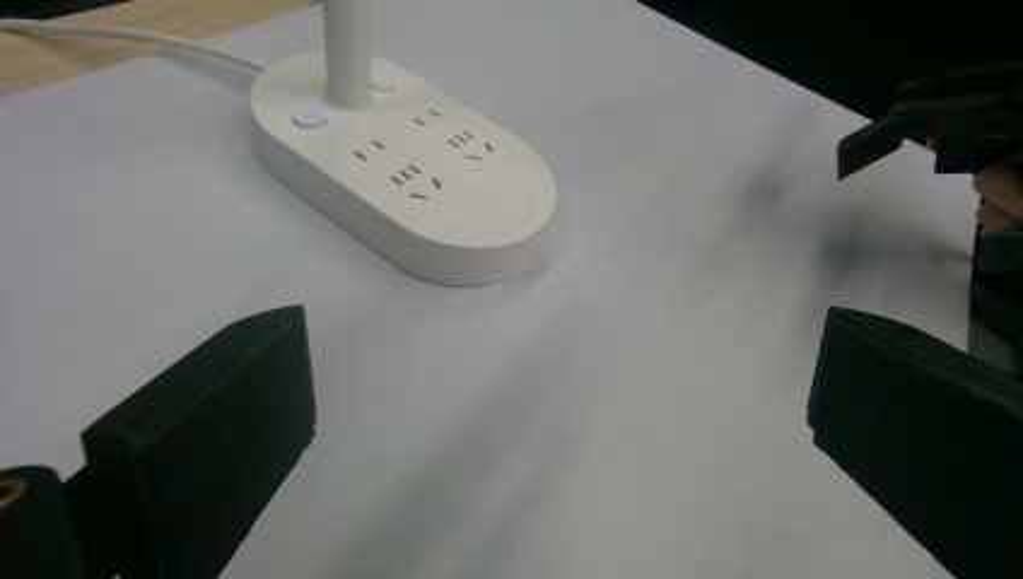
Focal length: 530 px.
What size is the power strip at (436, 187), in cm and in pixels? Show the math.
Real span ≈ 17.6 cm
Edge pixels: (264, 73), (533, 252)
Span in pixels = sqrt((533 - 264)^2 + (252 - 73)^2) = 323 px
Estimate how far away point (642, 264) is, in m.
0.302
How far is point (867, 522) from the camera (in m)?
0.234
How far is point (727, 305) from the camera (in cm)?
29.7
